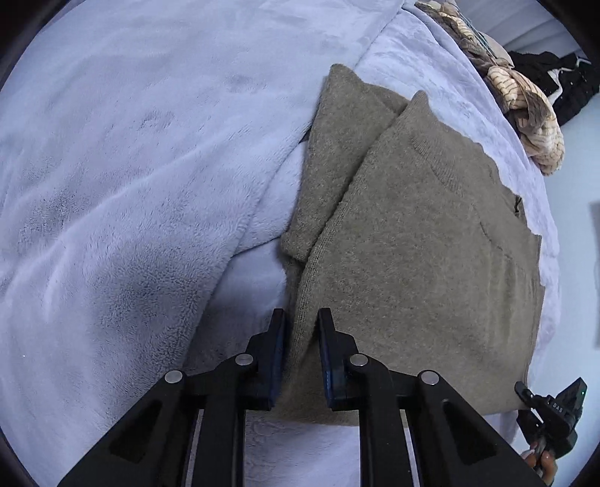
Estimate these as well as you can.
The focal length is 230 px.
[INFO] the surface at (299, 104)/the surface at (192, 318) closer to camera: the surface at (192, 318)
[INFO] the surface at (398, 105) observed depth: 16.5 cm
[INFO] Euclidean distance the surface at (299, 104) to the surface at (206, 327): 15.6 cm
